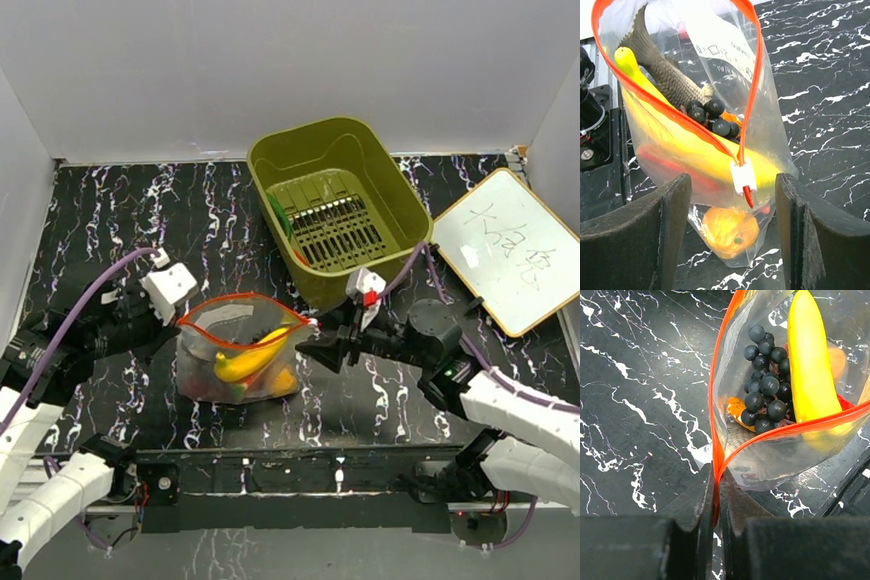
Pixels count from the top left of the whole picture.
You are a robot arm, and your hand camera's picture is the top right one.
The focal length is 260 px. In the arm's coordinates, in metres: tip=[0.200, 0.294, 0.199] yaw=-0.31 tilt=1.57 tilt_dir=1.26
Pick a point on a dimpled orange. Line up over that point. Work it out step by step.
Dimpled orange: pixel (729, 227)
Where the gripper would land: (755, 268)
Offset right in the picture ≈ -0.020 m
Offset up in the picture ≈ 0.024 m
Picture right, in the arm's axes = (cos(yaw), sin(yaw)) = (cos(-0.31), sin(-0.31)) = (0.952, -0.305)
Picture up, in the arm's axes = (-sin(yaw), cos(yaw)) = (0.305, 0.952)
Move = offset right · picture right + offset up · picture up = -0.020 · (0.952, -0.305) + 0.024 · (0.305, 0.952) = (-0.012, 0.029) m
Goal = tip + move = (0.200, 0.294) + (-0.012, 0.029) = (0.188, 0.323) m
Length of the move = √((-0.012)² + 0.029²) = 0.031 m
Lined up before moving (within 0.02 m)? 0.031 ≥ 0.02, so no
